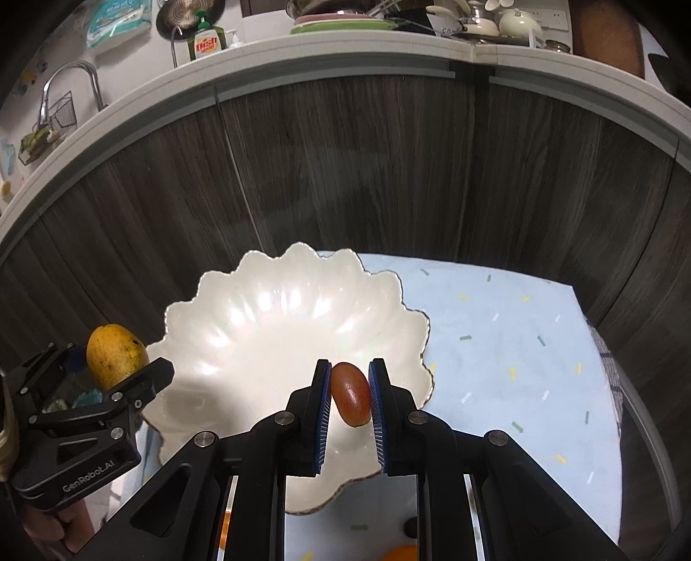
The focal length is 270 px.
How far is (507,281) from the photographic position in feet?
1.078

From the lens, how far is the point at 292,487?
170 mm

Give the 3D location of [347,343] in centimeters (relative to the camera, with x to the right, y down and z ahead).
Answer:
(-0.2, 5.1, 28.6)

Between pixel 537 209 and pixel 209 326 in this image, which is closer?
pixel 209 326

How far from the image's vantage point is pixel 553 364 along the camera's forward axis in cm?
23.2

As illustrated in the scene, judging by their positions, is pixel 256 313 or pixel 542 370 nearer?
pixel 542 370

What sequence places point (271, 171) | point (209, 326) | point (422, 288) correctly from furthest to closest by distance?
point (271, 171) → point (422, 288) → point (209, 326)

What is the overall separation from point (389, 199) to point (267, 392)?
0.390 m

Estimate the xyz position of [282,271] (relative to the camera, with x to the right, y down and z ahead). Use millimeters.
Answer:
(-81, -31, 317)

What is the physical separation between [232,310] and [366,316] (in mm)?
164

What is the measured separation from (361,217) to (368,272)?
0.229 metres

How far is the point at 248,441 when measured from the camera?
0.061 m

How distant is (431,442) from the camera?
0.202ft

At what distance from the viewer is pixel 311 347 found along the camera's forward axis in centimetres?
28.8

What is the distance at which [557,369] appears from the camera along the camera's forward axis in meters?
0.227

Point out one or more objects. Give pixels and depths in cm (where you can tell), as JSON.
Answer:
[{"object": "small reddish-brown oval fruit", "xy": [351, 398], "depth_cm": 10.2}, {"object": "mango", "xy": [115, 355]}, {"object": "light blue patterned cloth", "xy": [510, 345], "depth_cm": 26.3}]

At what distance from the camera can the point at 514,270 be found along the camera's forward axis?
1.496 feet

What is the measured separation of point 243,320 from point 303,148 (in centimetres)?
26.7
